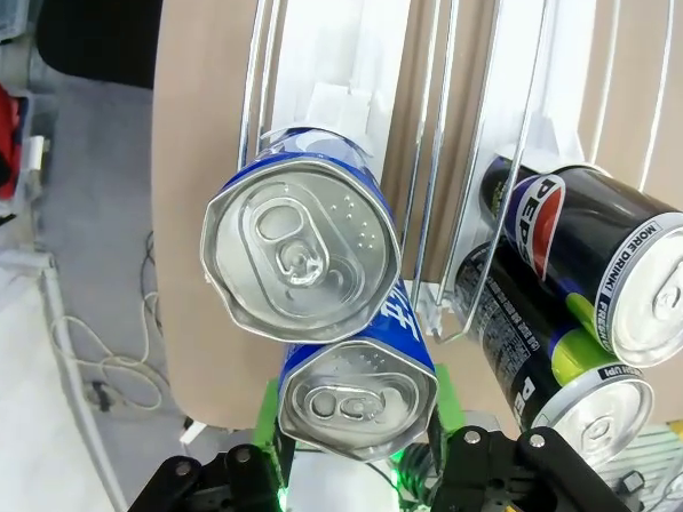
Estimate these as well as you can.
the blue can at (x=357, y=399) vs the spot at (x=148, y=329), which is further away
A. the spot at (x=148, y=329) B. the blue can at (x=357, y=399)

A.

The spot at (x=84, y=496): more than 70 cm from the lens or not?
A. Yes B. No

A.

Report the depth value at the spot at (x=251, y=401).
A. 30.5 cm B. 105.6 cm C. 56.8 cm

A.

Give me the depth of the spot at (x=21, y=215).
A. 205.4 cm B. 115.4 cm

B.

Depth estimate for the spot at (x=367, y=348), please.
A. 23.2 cm B. 45.3 cm C. 11.9 cm D. 6.1 cm

C.

Pick the farther one: the spot at (x=635, y=389) or the spot at (x=57, y=229).
A. the spot at (x=57, y=229) B. the spot at (x=635, y=389)

A.

need distance the blue can at (x=357, y=399) to the spot at (x=251, y=401)
A. 21.3 cm B. 2.9 cm C. 11.0 cm D. 5.7 cm

A.

